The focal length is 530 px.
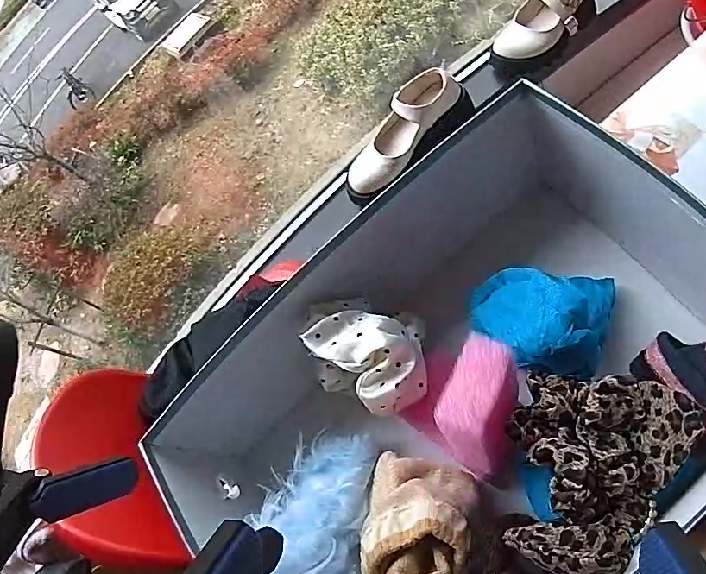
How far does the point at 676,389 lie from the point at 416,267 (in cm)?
16.8

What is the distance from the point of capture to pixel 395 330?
0.269 meters

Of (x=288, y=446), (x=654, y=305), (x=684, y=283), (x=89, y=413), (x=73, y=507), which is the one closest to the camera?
(x=73, y=507)

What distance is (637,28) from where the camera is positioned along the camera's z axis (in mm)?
899

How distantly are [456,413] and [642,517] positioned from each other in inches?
3.94

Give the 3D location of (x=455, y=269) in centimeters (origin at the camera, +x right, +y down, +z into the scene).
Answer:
(6.5, -1.2, 33.8)

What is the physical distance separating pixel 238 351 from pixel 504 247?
17.5 cm

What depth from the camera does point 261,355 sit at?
0.944 feet

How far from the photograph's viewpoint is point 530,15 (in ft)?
2.666

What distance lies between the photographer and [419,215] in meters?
0.289

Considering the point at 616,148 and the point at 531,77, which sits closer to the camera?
the point at 616,148

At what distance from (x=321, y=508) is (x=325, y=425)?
85mm

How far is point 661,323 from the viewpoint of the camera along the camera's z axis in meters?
0.271

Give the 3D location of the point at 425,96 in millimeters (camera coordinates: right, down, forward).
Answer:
(103, -302, 795)

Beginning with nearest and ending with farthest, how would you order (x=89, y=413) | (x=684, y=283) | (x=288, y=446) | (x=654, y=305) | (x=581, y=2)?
(x=684, y=283), (x=654, y=305), (x=288, y=446), (x=89, y=413), (x=581, y=2)

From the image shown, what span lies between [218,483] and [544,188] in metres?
0.279

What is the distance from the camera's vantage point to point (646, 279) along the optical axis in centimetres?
28.4

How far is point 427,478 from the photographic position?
252 millimetres

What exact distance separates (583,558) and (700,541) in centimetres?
5.9

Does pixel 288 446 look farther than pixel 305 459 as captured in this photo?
Yes

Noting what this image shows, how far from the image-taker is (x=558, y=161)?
0.955ft

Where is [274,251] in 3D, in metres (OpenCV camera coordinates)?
(-0.135, -0.062, 0.904)

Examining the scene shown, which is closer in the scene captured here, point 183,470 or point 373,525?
point 373,525
